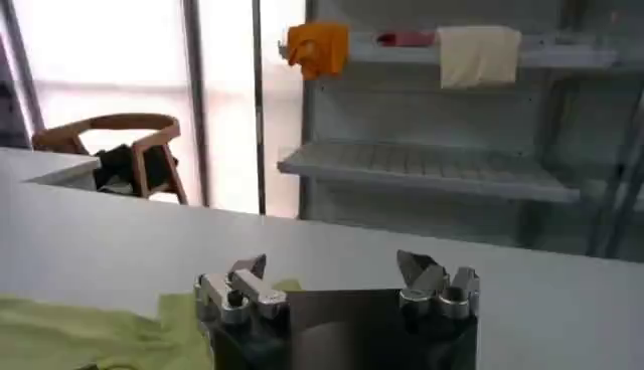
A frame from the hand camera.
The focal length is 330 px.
The true width of the orange cloth at column 318, row 40 is 17.3 cm.
The orange cloth at column 318, row 40 is at a depth of 94.5 cm.
To fit around the cream cloth at column 479, row 47, the fingers should spread 19.3 cm.
